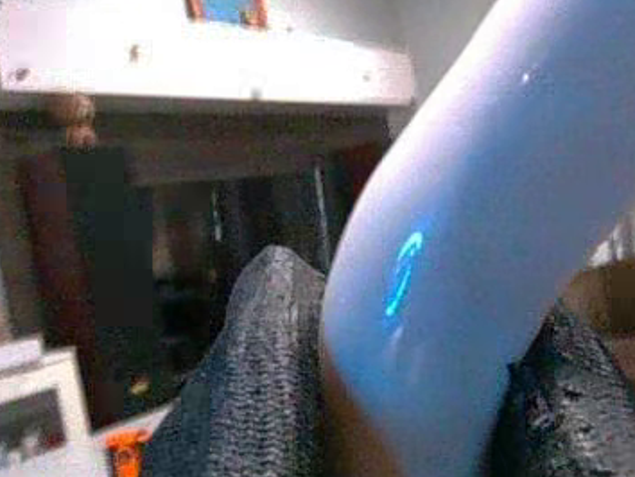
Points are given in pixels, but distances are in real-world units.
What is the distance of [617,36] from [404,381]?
0.04 m

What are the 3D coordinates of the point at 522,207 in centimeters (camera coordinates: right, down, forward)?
(1.9, -0.3, 6.6)

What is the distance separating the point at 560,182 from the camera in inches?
2.58

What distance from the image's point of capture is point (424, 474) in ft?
0.23

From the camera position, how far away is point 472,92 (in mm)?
68

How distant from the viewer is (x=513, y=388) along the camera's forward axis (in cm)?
7.0

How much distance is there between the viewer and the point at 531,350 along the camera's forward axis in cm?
7.1

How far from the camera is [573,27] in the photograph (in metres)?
0.07

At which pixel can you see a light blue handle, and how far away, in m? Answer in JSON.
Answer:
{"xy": [558, 115], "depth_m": 0.065}

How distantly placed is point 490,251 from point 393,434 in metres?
0.02

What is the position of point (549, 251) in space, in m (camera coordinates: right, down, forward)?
(0.021, 0.001, 0.067)

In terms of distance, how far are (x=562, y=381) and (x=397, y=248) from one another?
0.065 ft

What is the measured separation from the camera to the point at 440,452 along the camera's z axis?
0.223 feet

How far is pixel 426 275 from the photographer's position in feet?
0.22

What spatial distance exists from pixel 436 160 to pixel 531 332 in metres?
0.02
